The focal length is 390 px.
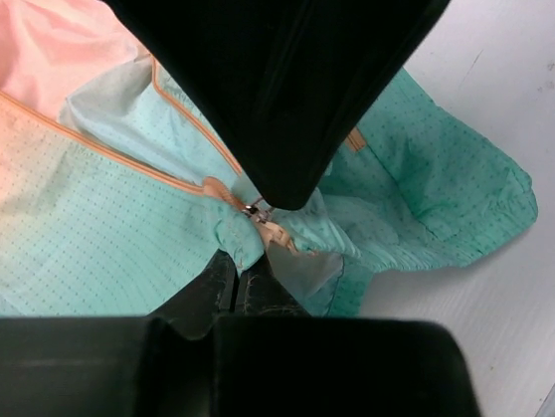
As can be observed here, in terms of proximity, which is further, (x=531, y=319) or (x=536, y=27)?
(x=536, y=27)

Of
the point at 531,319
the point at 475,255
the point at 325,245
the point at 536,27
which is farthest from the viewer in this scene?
the point at 536,27

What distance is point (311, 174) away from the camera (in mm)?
118

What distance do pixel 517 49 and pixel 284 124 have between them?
0.30m

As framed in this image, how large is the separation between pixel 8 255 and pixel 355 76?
351 mm

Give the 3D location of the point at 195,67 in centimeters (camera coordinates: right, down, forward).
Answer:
(-1.9, -3.2, 8.9)

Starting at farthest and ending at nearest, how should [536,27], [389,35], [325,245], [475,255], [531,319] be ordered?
[536,27] → [531,319] → [475,255] → [325,245] → [389,35]

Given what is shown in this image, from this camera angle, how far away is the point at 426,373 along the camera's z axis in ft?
0.10

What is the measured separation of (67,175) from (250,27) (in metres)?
0.30

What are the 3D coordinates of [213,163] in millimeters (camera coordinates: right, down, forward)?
(-55, -39, 334)

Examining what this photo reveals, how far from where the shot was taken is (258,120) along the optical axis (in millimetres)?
102

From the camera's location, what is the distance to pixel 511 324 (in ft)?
0.91

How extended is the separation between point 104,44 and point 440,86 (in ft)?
0.99

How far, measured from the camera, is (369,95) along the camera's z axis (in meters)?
0.09

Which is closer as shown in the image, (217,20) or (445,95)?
(217,20)

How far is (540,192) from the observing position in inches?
11.46

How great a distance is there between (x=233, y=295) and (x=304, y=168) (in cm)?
4.3

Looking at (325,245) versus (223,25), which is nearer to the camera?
(223,25)

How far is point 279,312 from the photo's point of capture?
0.268ft

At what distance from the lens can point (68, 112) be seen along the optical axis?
335mm

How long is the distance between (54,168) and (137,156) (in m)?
0.07

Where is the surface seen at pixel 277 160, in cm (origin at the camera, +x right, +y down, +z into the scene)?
(0.0, -1.4, 11.4)

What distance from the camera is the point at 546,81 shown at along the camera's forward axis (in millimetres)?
306
